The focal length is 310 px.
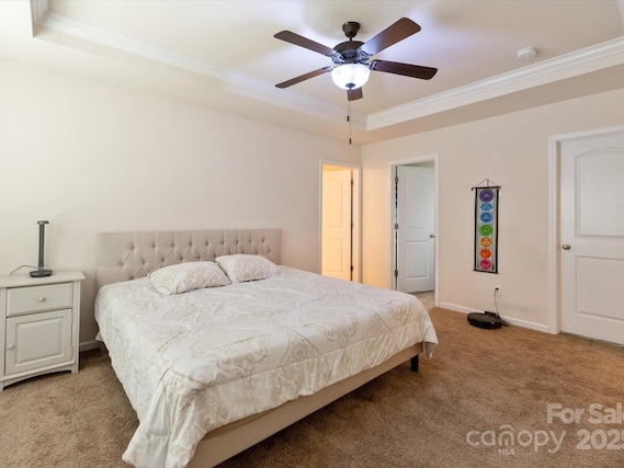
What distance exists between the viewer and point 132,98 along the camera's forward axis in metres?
3.03

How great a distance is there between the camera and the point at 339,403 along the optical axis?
2093 mm

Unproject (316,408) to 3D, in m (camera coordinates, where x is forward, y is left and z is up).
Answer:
(1.78, -0.02, -0.99)

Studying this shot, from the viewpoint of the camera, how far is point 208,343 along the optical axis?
1.51 m

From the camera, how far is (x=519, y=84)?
9.90 feet

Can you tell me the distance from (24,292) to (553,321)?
482 cm

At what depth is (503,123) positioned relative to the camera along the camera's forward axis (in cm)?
370

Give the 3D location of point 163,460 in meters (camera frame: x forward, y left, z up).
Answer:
(1.26, 0.60, -0.91)

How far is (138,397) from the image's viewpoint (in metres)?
1.53

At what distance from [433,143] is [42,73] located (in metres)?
4.33

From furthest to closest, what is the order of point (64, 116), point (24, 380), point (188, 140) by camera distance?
point (188, 140) > point (64, 116) > point (24, 380)

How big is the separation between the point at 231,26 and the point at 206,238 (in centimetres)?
204

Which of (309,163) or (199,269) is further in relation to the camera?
(309,163)

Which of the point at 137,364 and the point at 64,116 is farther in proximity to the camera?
the point at 64,116

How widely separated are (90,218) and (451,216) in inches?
163

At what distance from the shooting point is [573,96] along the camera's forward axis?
3.18 m

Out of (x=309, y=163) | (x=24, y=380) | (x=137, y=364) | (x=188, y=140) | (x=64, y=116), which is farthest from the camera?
(x=309, y=163)

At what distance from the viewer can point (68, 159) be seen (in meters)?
2.73

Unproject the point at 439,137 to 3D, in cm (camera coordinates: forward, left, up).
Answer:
(430, -174, 132)

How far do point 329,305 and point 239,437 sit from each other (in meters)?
0.97

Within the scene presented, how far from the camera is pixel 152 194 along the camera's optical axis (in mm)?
3178

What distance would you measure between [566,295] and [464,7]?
3.05 metres

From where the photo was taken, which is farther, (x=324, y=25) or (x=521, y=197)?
(x=521, y=197)
